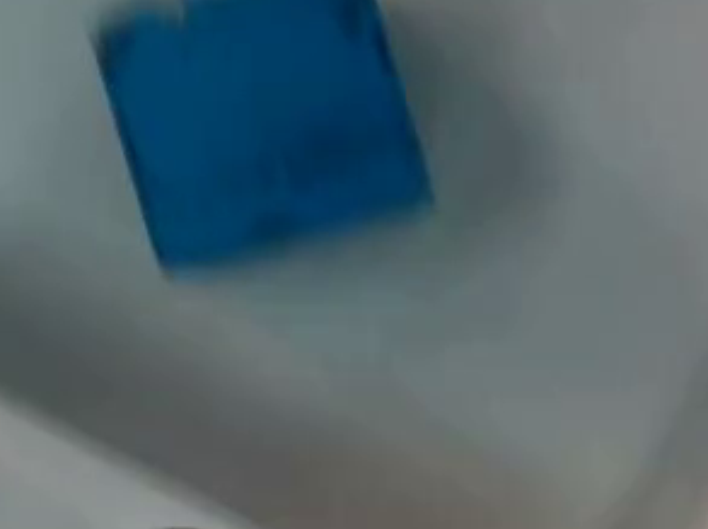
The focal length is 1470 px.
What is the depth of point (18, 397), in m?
0.312
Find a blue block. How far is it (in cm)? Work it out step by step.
Location: (257, 100)
Endpoints: (123, 148), (395, 70)
Size in pixels = √((395 - 123)² + (148 - 70)²) = 283 px
Actual size ≈ 4.9 cm
Distance from the camera = focal length · actual size / size in pixels = 1470 · 4.9 / 283 = 25.5 cm
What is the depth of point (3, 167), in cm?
32.1
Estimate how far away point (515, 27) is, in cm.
32.4
